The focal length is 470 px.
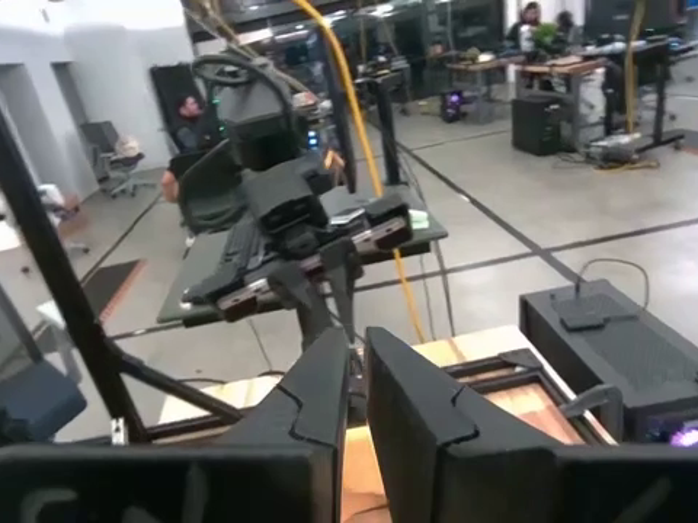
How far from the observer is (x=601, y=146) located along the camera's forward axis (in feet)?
16.054

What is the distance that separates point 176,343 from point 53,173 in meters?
3.906

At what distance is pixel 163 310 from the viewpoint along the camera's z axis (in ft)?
4.021

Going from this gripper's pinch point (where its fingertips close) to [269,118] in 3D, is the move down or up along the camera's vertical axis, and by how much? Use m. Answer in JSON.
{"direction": "up", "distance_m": 0.138}

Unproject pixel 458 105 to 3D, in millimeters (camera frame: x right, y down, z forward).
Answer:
(1561, -2242, 6863)

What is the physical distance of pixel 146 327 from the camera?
3118 millimetres

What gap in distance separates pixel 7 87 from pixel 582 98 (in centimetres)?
636.1

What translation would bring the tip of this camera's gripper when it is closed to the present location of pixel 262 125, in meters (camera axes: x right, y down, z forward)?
(-0.075, -0.132, 0.277)

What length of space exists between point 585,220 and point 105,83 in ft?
18.264

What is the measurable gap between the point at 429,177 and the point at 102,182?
4.305 m

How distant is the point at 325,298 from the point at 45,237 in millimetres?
473

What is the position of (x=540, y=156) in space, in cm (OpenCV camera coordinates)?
(214.5, -118.7, 544.5)

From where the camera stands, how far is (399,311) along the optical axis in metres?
2.945

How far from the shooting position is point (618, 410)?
2.593ft

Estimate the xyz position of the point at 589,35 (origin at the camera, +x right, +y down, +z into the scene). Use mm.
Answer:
(2449, -2310, 4956)

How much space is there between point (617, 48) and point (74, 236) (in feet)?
19.755

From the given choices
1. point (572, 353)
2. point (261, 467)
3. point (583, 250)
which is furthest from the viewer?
point (583, 250)

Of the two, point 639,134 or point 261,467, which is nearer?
point 261,467

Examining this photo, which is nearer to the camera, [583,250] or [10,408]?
[10,408]

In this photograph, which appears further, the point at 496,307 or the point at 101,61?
the point at 101,61

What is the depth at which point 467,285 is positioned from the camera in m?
3.051

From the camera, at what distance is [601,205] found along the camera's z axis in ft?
12.850

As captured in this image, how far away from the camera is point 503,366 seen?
2.980ft

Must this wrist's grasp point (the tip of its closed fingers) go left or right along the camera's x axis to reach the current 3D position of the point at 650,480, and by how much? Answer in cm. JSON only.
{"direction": "right", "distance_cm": 2.1}

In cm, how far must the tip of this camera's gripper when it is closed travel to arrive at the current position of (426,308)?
282.6

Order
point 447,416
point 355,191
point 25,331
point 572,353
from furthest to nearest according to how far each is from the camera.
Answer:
point 25,331 > point 355,191 > point 572,353 > point 447,416

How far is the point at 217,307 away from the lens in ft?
1.281
